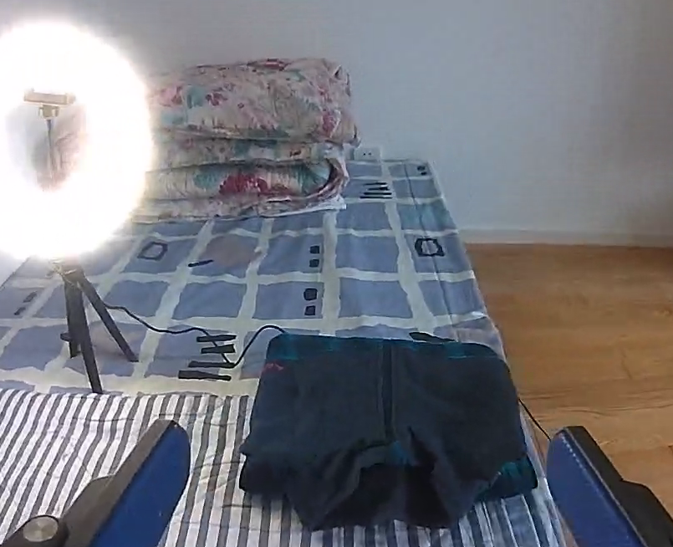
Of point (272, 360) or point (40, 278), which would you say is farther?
point (40, 278)

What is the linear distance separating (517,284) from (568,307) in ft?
0.579

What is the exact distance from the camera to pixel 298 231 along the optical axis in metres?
1.067

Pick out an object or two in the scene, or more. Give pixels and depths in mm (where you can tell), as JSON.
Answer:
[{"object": "dark garment", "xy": [388, 426], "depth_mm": 503}, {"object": "checked cover", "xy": [277, 280], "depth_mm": 897}, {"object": "ring light", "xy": [51, 143]}, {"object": "black cable", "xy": [250, 341]}, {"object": "wooden floor", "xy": [652, 338], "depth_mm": 1215}]

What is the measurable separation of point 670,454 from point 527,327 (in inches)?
20.68

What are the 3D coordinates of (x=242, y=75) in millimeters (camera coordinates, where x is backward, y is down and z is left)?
(-1083, -441, 212)

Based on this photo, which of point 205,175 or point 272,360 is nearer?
point 272,360

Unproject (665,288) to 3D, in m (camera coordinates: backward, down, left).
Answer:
(-1.435, 0.046, -1.064)

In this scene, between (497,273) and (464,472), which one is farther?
(497,273)

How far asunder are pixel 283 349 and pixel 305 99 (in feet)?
1.938

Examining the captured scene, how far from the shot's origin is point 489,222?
1736 mm

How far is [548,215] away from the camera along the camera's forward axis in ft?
5.655

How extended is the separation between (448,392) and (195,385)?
1.096ft

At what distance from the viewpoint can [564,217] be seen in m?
1.723

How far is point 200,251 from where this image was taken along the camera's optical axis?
1.010 m

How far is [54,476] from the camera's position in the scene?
514mm

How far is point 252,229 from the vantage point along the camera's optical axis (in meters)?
1.092

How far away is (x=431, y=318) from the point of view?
775 millimetres
